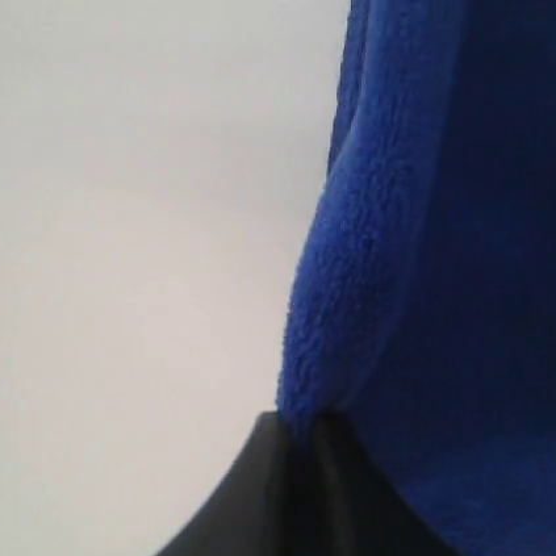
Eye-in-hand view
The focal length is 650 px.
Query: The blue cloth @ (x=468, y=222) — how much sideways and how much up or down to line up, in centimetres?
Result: 3.8 to the right and 3.4 up
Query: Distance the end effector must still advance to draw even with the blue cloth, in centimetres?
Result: 4.0
